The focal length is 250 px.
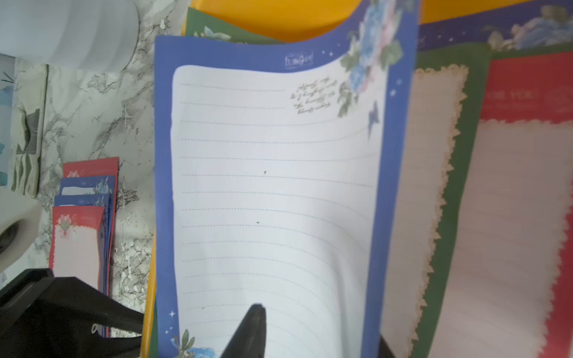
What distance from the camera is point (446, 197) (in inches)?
4.76

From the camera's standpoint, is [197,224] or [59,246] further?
[59,246]

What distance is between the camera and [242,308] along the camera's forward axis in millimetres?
136

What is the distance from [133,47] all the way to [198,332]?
0.313 metres

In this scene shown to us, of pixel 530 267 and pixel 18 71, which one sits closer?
pixel 530 267

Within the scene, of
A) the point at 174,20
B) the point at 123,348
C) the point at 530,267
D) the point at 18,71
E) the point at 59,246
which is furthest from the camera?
the point at 18,71

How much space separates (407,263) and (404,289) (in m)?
0.013

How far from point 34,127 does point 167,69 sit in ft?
1.778

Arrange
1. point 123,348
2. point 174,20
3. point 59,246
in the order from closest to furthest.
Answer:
point 123,348, point 174,20, point 59,246

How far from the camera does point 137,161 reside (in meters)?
0.294

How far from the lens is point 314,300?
0.118 metres

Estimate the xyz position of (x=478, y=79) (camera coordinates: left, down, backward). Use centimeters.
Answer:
(-9.3, -4.5, -11.5)

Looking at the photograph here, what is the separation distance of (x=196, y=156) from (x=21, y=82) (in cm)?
69.1

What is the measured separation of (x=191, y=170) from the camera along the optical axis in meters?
0.135

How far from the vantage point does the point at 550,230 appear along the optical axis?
99 millimetres

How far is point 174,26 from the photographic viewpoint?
0.268 m

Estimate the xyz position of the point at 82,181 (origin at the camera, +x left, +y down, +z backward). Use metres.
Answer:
(0.290, 0.004, -0.369)

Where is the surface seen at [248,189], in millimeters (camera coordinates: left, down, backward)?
(20, 5, -135)

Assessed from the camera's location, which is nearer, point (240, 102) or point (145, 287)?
point (240, 102)

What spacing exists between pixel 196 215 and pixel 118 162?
0.803 ft

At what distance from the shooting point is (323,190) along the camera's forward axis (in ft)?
0.386

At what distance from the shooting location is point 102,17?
0.885ft

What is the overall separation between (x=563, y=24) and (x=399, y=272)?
0.415 ft
